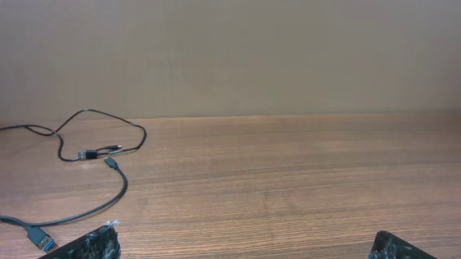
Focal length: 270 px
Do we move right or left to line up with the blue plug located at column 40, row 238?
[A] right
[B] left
B
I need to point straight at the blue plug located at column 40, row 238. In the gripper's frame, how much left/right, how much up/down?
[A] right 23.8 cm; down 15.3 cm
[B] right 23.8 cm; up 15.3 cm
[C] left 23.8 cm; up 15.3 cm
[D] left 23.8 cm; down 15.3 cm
D
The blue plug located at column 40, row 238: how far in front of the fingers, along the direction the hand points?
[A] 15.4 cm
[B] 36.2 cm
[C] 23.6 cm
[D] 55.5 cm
A
